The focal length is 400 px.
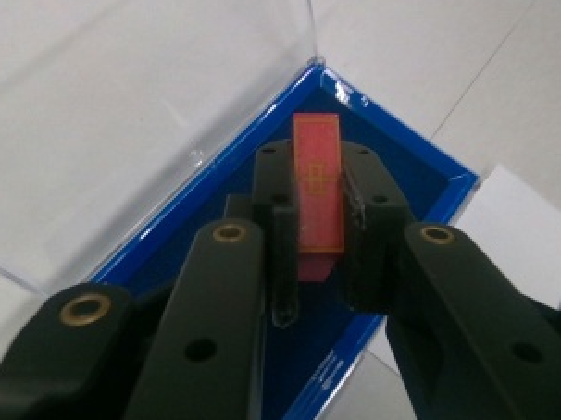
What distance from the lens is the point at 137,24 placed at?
0.189 m

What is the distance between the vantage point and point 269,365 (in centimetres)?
12.8

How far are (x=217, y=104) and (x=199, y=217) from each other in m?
0.060

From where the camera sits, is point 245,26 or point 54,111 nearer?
point 54,111

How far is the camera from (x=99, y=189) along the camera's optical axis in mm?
159

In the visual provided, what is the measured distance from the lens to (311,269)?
105 mm

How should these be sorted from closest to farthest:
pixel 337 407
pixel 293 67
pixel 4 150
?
pixel 337 407 < pixel 4 150 < pixel 293 67

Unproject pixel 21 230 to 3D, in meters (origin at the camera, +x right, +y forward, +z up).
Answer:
(-0.097, 0.150, -0.008)

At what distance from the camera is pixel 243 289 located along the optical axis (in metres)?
0.064

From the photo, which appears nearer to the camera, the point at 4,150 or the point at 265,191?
the point at 265,191

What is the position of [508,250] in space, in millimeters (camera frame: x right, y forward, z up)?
(94, 165, -17)

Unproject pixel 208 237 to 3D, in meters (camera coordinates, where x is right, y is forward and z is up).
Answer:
(-0.014, 0.078, -0.005)

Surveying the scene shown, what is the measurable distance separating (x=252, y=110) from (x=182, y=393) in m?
0.147

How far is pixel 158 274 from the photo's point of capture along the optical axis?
5.33 inches

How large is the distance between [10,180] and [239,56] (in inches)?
4.34

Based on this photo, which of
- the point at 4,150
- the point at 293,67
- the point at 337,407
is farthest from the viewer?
the point at 293,67

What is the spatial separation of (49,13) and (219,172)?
12.1 centimetres

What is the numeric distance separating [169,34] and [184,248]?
0.360 ft

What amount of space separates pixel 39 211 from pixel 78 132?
0.036 meters

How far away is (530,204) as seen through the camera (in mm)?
174

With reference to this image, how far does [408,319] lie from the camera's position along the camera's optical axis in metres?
0.082

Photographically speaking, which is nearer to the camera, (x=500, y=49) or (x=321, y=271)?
(x=321, y=271)

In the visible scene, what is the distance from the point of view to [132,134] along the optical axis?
16.9 cm
